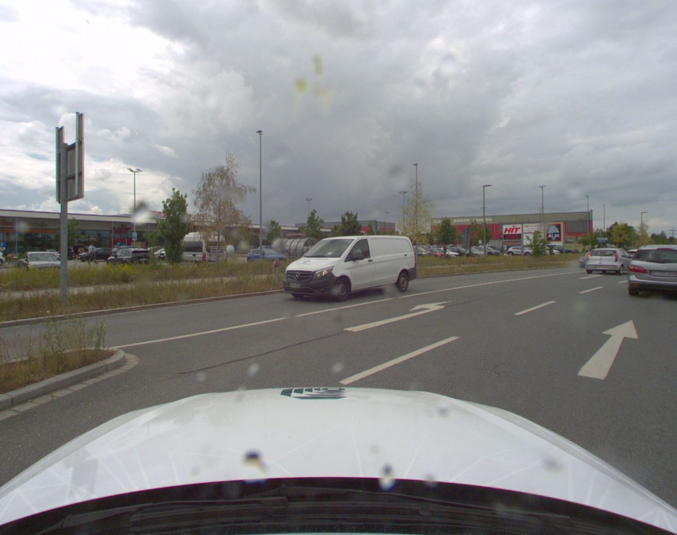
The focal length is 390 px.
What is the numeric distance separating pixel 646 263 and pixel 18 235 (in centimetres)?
7194

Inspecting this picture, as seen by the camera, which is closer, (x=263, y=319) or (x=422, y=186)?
(x=263, y=319)

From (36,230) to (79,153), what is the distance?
2252 inches

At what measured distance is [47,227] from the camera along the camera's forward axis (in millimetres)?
53748

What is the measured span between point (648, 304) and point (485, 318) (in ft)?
18.0

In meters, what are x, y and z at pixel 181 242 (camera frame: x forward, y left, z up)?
(25.13, 10.48, 1.62)

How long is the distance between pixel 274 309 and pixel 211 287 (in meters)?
3.93

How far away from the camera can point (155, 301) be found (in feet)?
33.4

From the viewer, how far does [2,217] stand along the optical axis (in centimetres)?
4728

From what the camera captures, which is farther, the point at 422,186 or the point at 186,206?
the point at 422,186

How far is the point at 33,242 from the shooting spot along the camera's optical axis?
56.9 metres

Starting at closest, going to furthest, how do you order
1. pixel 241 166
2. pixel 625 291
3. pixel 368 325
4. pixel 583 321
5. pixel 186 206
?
pixel 368 325
pixel 583 321
pixel 625 291
pixel 241 166
pixel 186 206

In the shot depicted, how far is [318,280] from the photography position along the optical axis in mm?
11145

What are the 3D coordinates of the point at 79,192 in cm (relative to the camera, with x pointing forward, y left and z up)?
(903, 636, 179)

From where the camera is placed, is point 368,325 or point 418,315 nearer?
point 368,325

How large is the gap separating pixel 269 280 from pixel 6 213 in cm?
5098

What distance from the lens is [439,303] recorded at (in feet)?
33.5

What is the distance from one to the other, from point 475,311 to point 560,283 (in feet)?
30.5

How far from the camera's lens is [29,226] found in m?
51.7

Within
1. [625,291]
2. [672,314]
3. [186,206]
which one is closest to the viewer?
[672,314]

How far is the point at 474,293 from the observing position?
12471 mm

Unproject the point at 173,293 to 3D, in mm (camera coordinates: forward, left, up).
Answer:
(10916, 4729, -735)

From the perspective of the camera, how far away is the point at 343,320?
7849 mm
